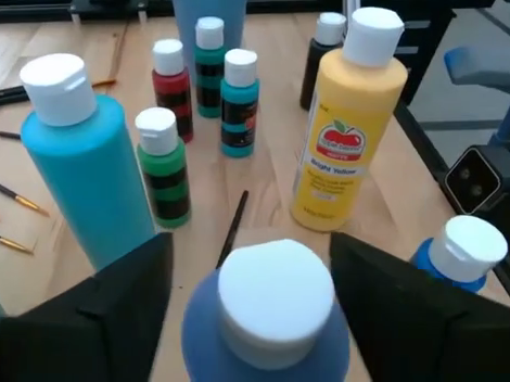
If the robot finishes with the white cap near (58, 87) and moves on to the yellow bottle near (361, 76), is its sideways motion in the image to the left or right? Right.
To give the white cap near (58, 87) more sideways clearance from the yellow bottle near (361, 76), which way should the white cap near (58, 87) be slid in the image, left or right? Left.
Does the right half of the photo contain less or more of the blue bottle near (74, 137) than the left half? Less.
